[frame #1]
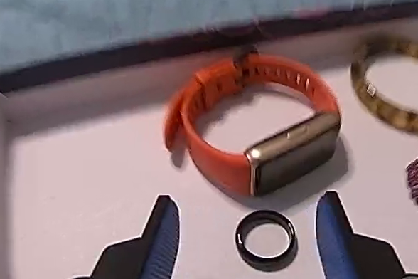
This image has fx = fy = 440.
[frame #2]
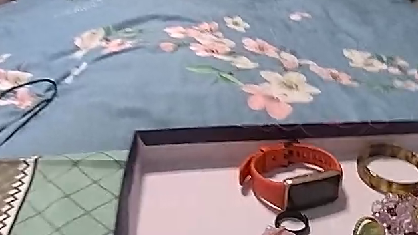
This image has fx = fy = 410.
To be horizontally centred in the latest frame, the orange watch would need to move left.
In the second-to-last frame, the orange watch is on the right.
